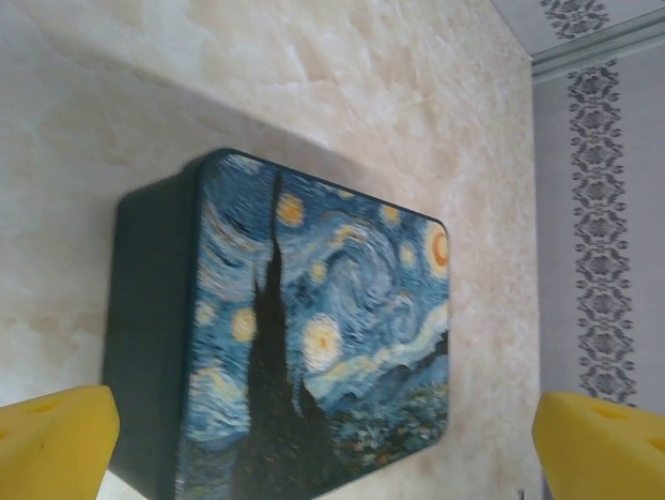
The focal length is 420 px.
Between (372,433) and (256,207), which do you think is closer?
(256,207)

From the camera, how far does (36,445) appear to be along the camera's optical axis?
6.8 cm

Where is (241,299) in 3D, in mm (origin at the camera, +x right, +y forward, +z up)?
(-31, 143, -17)

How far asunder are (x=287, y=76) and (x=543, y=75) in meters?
0.65

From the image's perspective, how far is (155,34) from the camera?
0.20 meters

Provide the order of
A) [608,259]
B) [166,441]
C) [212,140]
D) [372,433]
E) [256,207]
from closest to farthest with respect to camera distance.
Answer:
[166,441]
[256,207]
[372,433]
[212,140]
[608,259]

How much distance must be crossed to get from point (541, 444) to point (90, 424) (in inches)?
3.79

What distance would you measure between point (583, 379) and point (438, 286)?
1.801 feet

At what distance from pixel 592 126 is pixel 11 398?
31.97 inches

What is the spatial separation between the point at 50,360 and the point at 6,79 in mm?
110

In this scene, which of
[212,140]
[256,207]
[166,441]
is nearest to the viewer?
[166,441]

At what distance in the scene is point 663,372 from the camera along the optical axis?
1.944 ft

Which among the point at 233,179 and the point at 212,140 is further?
the point at 212,140

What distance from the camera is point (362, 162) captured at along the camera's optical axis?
1.074 ft

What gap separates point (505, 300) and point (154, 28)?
18.90 inches

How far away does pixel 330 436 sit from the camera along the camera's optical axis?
0.17 metres

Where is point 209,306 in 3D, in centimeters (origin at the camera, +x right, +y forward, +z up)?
(-4.0, 13.4, -1.8)

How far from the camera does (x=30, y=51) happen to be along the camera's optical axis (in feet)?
0.54

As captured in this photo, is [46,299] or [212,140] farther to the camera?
[212,140]

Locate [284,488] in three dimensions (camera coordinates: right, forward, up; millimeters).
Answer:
(-17, 151, -87)

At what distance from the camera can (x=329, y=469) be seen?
169 millimetres

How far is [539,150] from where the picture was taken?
0.74m

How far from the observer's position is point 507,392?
20.41 inches
